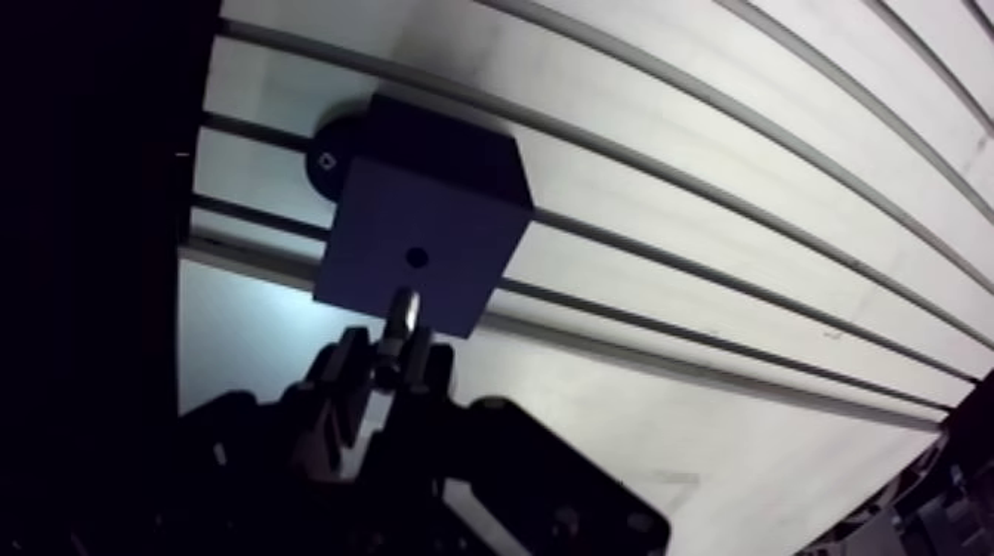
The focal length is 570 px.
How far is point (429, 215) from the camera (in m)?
0.220
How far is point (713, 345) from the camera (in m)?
0.388
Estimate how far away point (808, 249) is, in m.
0.335
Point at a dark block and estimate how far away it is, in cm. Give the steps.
Pixel: (437, 207)
Edge pixels: (342, 196), (515, 247)
Size in the image = √((515 - 342)² + (247 - 196)²) = 180 px
Real size ≈ 7.3 cm
Distance from the camera = focal length · real size / size in the image = 570 · 7.3 / 180 = 23.1 cm
